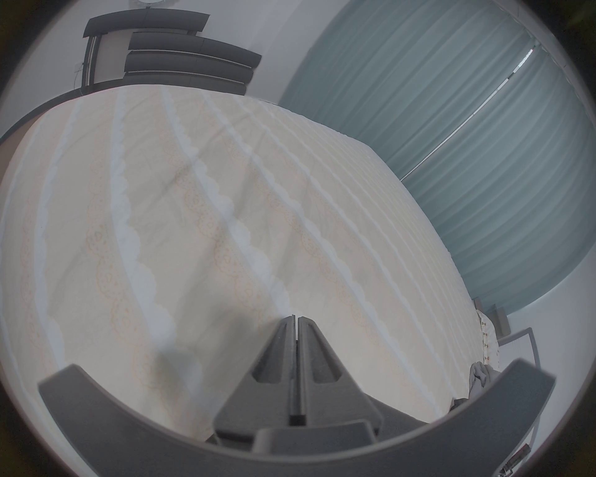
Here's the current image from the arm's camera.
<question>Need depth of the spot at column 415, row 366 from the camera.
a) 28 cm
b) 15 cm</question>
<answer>b</answer>
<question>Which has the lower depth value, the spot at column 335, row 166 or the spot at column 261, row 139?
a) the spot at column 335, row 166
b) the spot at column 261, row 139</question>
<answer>b</answer>
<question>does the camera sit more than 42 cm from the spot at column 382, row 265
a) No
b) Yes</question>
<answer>a</answer>
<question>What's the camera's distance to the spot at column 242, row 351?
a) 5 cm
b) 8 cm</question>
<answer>b</answer>
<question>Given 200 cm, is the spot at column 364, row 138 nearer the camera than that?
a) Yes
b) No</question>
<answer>a</answer>
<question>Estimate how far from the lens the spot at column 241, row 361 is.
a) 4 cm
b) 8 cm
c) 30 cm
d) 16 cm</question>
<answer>b</answer>
